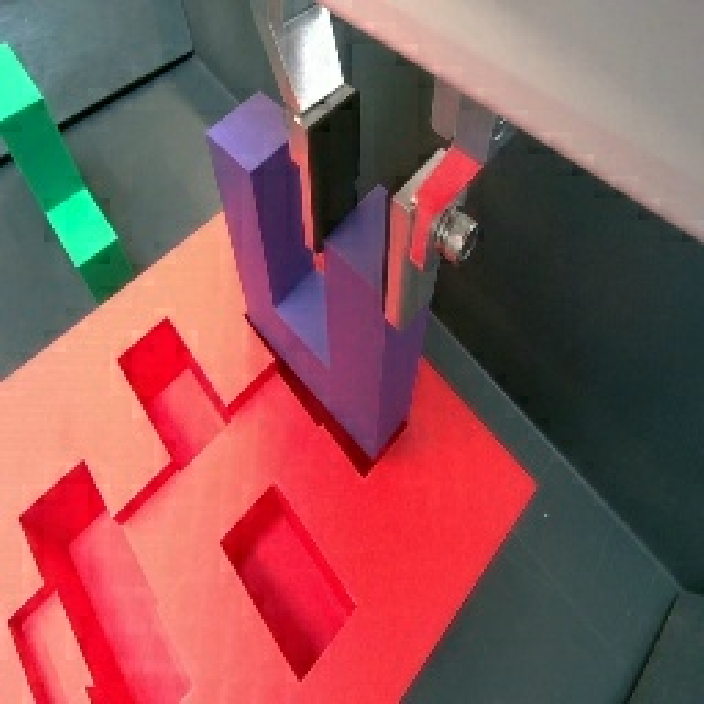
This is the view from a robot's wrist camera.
Let me know the depth of the spot at [284, 259].
Answer:
0.223 m
What's the range from the camera to the spot at [628, 372]?
Answer:
0.237 m
The spot at [361, 609] and the spot at [185, 485]: which of them is farther from the lens?
Answer:
the spot at [185, 485]
Need depth of the spot at [474, 512] from the camera.
Answer:
0.212 m
What's the depth of the spot at [537, 559] in this frame?
Answer:
0.256 m
Range to the spot at [254, 562]?
Answer:
0.243 m
